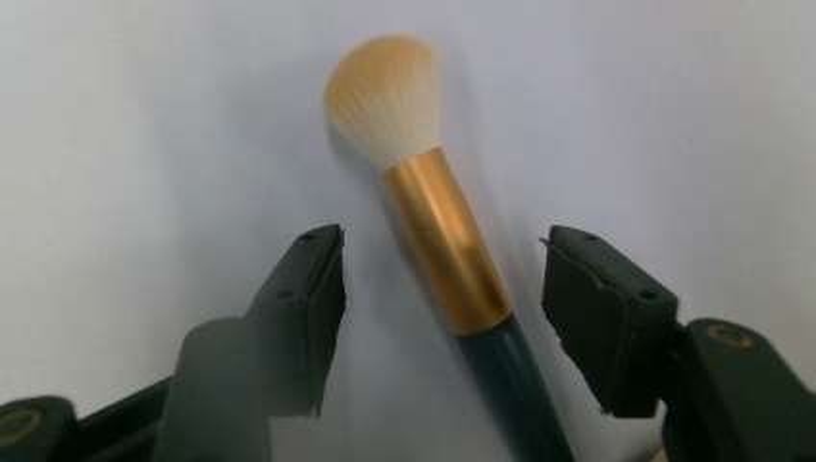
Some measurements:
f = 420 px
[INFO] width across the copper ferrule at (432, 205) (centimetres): 1.6
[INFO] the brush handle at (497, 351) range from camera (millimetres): 106
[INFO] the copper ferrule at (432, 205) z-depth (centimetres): 10.0
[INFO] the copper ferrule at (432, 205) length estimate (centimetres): 4.6
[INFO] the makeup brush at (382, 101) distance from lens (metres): 0.093
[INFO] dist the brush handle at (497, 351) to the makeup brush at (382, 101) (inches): 2.6
